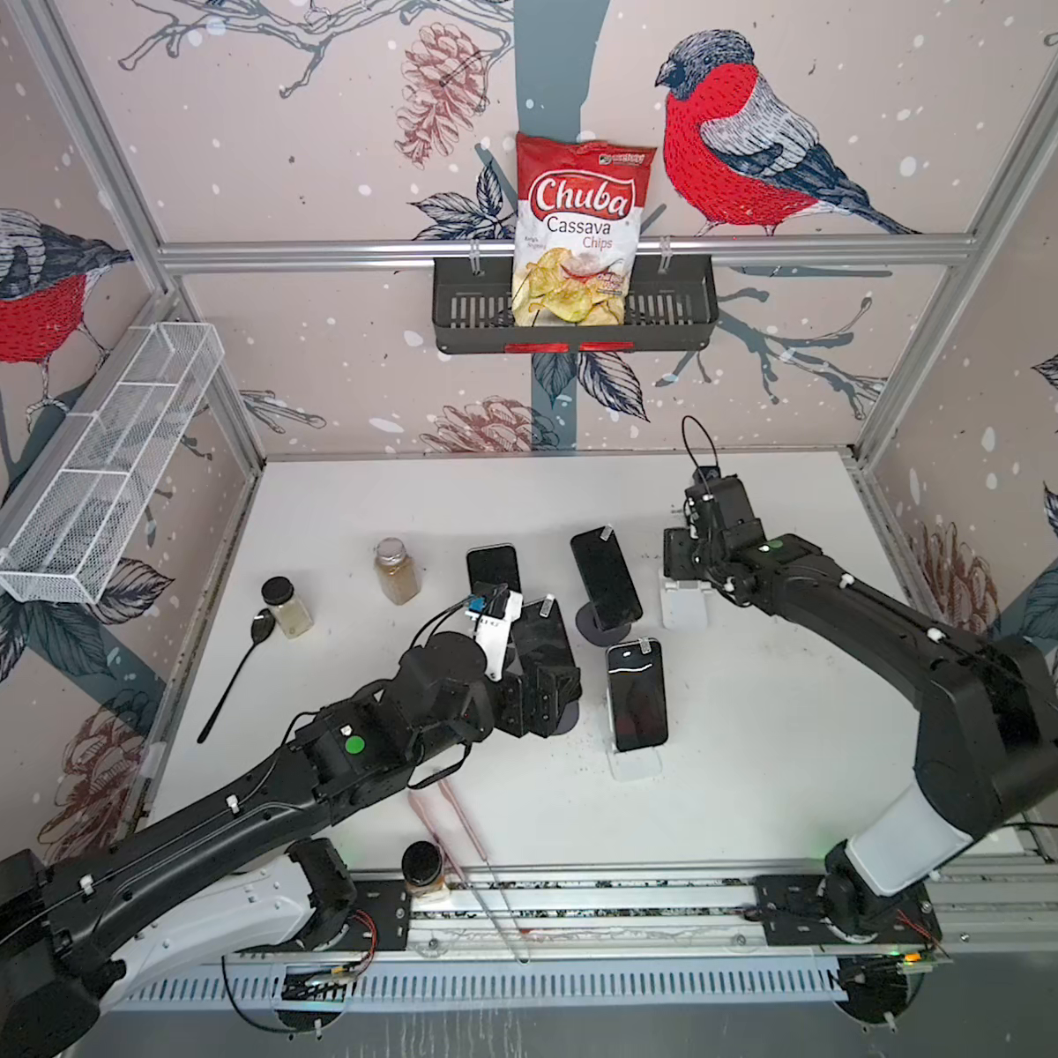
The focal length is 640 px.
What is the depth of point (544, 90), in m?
0.831
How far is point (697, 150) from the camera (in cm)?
88.0
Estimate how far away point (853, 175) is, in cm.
89.5
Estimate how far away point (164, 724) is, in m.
0.953
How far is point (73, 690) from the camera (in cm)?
80.0
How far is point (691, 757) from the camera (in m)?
0.871
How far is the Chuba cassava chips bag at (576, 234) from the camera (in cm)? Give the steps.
Real size ≈ 16.7 cm
Edges: (515, 228), (638, 240)
Size in pixels = √((638 − 515)² + (240 − 228)²) = 124 px
Distance = focal length × real size / size in pixels = 640 × 16.7 / 124 = 86.2 cm
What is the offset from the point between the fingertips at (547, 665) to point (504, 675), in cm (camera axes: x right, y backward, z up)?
-4.5, 9.2, 1.2
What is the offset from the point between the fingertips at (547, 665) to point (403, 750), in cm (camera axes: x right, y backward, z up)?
-12.8, 18.4, -2.8
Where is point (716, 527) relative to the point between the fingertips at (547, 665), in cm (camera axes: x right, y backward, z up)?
18.9, 1.3, 15.7
